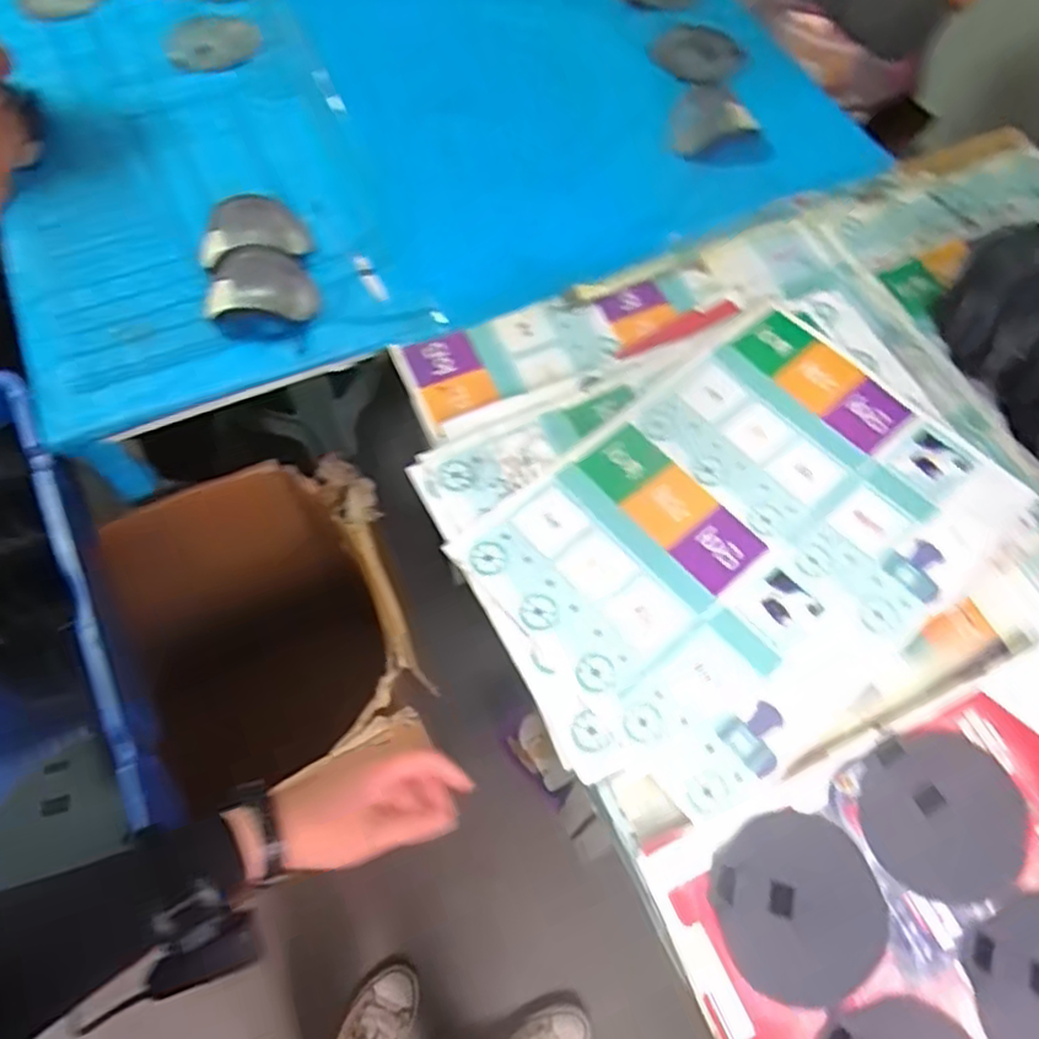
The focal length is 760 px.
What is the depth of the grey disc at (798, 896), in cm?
65.0
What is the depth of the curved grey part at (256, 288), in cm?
99.2
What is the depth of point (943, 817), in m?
0.69
